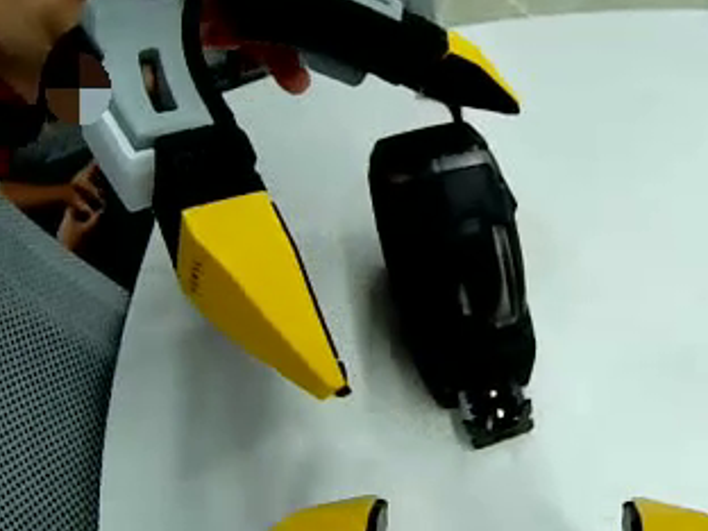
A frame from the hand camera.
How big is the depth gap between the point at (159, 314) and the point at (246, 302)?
17.3 cm.

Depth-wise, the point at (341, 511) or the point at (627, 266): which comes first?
The point at (341, 511).

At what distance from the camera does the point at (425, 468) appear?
16.8 cm.

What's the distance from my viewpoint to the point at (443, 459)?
16.9 cm.

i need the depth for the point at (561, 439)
15.8 cm.

